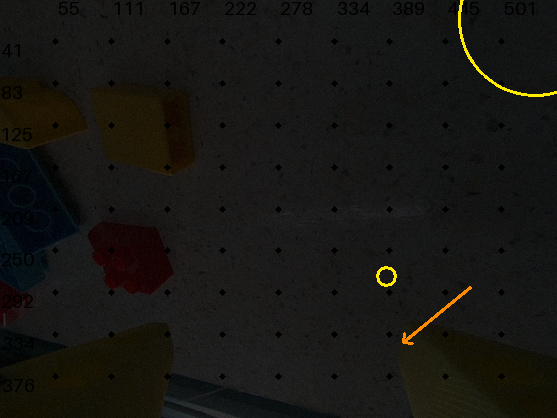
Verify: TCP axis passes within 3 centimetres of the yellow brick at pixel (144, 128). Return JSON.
{"value": false}
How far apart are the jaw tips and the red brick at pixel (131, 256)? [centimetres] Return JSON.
{"value_cm": 11.4}
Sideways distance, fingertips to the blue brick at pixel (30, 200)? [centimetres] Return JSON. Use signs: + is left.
{"left_cm": 14.4}
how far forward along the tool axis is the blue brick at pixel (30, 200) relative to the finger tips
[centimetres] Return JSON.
{"value_cm": 10.7}
